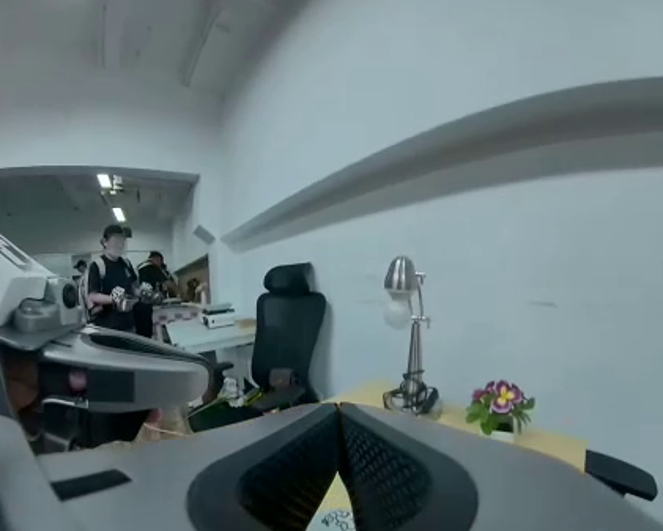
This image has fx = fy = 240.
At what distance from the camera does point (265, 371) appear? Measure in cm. 123.5 centimetres
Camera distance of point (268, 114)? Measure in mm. 1468 millimetres
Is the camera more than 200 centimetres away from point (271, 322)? Nope
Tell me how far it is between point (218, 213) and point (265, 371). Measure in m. 1.695 metres
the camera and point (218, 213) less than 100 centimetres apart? Nope
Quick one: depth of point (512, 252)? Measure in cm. 58.7 centimetres
